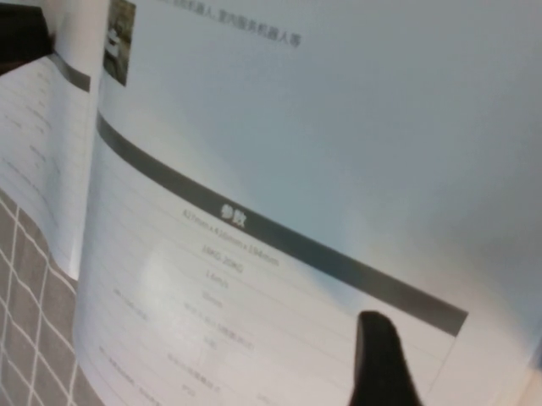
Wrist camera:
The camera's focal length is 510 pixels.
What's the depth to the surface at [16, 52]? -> roughly 10.0 inches
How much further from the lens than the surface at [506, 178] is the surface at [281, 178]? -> roughly 1.3 inches
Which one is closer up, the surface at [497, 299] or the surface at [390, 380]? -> the surface at [390, 380]
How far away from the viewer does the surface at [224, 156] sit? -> roughly 6.2 inches
